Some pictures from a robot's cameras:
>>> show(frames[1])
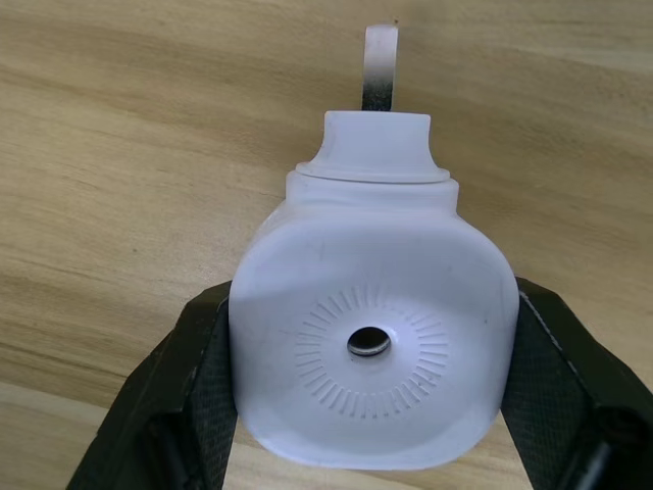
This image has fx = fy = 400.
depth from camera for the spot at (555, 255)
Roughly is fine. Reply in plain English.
The camera sees the spot at (555, 255) at a depth of 11 cm.
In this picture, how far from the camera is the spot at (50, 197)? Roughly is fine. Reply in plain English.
Along the camera's viewing axis, the spot at (50, 197) is 12 cm out.
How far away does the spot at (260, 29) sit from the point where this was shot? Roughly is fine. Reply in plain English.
The camera depth at the spot at (260, 29) is 10 cm.
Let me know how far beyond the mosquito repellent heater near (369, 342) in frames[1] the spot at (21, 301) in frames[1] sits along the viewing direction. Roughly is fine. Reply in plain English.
Measured from the camera, the spot at (21, 301) in frames[1] sits behind the mosquito repellent heater near (369, 342) in frames[1] by 5 cm.
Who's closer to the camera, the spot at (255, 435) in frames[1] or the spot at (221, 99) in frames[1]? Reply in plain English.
Of the two, the spot at (255, 435) in frames[1] and the spot at (221, 99) in frames[1], the one nearest the camera is the spot at (255, 435) in frames[1].
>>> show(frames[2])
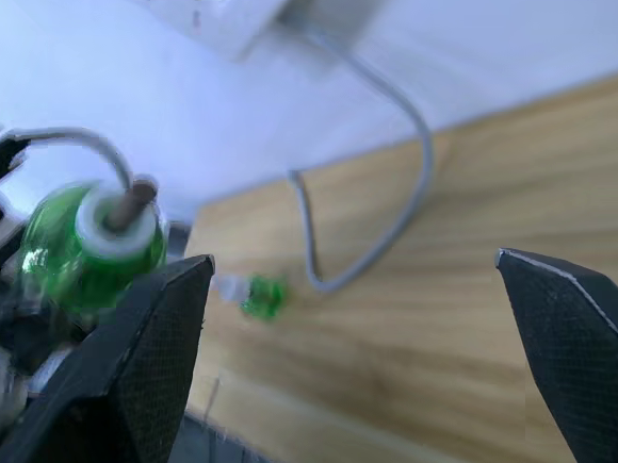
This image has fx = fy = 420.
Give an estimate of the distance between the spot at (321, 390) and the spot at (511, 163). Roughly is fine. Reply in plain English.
Going straight from the spot at (321, 390) to the spot at (511, 163) covers 24 cm.
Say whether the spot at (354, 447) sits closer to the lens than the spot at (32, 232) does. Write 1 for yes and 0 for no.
0
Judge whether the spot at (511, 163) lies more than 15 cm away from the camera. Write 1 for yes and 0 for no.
1
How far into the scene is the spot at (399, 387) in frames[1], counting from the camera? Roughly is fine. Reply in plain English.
The spot at (399, 387) in frames[1] has a depth from the camera of 8 cm.
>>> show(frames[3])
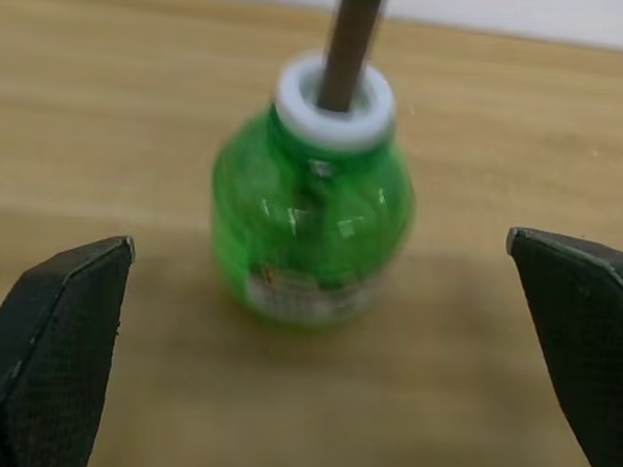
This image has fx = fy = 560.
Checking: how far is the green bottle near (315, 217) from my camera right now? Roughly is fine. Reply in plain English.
The green bottle near (315, 217) has a depth from the camera of 10 cm.
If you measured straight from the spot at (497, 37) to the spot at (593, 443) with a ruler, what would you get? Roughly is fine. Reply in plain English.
The distance from the spot at (497, 37) to the spot at (593, 443) is 15 cm.
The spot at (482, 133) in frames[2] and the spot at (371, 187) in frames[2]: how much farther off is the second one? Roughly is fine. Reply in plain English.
The additional distance from the camera to the spot at (371, 187) in frames[2], beyond the spot at (482, 133) in frames[2], is 8 cm.
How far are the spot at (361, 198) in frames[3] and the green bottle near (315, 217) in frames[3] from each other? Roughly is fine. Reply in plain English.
Measured point to point, the spot at (361, 198) in frames[3] and the green bottle near (315, 217) in frames[3] are 1 cm apart.
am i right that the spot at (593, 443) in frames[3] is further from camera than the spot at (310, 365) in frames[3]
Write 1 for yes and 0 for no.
0
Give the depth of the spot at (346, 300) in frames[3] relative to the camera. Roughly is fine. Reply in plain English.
The estimated depth of the spot at (346, 300) in frames[3] from the camera is 11 cm.
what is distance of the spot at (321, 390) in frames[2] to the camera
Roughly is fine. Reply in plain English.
The z-distance from the camera to the spot at (321, 390) in frames[2] is 37 cm.
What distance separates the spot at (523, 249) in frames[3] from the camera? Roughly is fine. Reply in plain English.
Seen from the camera, the spot at (523, 249) in frames[3] lies at a depth of 10 cm.
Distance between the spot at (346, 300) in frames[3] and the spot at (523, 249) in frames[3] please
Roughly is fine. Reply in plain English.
A straight line from the spot at (346, 300) in frames[3] to the spot at (523, 249) in frames[3] would be 4 cm long.
